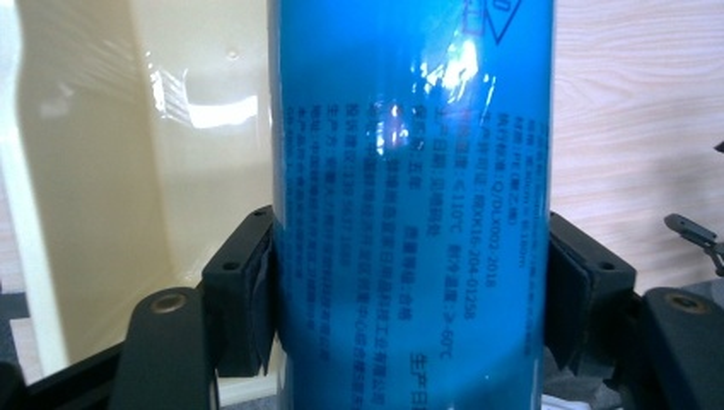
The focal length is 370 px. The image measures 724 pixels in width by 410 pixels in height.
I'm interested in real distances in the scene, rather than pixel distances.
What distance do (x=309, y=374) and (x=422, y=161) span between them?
0.149ft

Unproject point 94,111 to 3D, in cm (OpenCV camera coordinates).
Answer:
(-15.9, -5.6, 21.9)

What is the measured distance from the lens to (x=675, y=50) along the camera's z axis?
1.372 ft

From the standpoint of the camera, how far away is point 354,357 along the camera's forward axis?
0.065 m

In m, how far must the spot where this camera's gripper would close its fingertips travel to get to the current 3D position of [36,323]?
0.172

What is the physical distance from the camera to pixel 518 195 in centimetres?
6.6

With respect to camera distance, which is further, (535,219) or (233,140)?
(233,140)

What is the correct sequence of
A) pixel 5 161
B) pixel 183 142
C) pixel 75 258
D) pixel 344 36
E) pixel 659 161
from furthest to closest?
pixel 659 161 → pixel 183 142 → pixel 75 258 → pixel 5 161 → pixel 344 36

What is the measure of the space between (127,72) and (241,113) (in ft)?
0.276

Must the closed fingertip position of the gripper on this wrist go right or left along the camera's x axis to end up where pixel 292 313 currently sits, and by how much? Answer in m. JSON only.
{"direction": "left", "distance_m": 0.023}

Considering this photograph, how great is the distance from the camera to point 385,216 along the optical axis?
6.2 centimetres

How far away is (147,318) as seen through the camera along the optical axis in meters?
0.061

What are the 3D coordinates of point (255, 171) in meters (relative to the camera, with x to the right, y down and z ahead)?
(-0.092, -0.029, 0.320)

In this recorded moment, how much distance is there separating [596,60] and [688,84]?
135 millimetres

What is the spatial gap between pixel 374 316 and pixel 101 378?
4.7 cm

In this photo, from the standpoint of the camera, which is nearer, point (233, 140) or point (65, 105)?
point (65, 105)

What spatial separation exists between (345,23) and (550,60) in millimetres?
39

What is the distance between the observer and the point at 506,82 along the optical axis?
0.063m

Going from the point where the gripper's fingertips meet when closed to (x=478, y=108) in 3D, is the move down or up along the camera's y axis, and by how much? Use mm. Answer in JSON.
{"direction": "up", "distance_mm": 23}

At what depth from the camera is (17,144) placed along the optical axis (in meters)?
0.159

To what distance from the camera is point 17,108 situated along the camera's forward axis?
0.161 metres

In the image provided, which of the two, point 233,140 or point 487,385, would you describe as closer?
point 487,385

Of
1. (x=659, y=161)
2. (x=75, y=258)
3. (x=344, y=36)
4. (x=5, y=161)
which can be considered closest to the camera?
(x=344, y=36)

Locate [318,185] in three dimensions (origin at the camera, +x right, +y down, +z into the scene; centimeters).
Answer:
(-0.8, -0.4, 6.5)

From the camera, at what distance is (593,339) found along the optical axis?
0.071 metres

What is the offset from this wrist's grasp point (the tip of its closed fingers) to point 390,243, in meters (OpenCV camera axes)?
(-0.005, -0.001, -0.051)

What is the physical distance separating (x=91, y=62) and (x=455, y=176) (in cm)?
25.2
